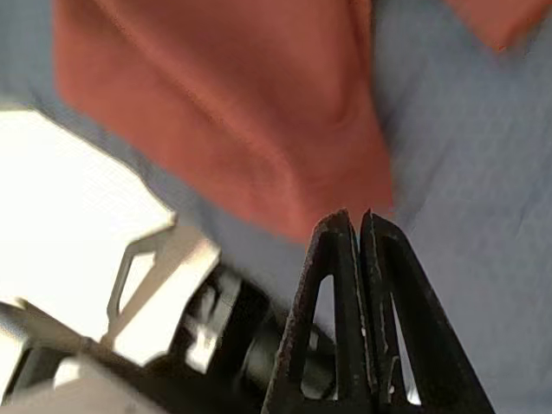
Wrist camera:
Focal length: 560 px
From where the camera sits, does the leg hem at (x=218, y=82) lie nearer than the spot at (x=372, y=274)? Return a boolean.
false
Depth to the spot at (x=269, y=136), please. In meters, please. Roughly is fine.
It's about 0.24m away.
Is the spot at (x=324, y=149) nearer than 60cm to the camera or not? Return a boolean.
true
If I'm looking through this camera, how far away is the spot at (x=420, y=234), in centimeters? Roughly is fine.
27cm or so.
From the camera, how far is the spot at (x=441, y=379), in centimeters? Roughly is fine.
9cm from the camera.
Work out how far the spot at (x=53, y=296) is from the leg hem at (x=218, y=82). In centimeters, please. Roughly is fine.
Around 101cm.
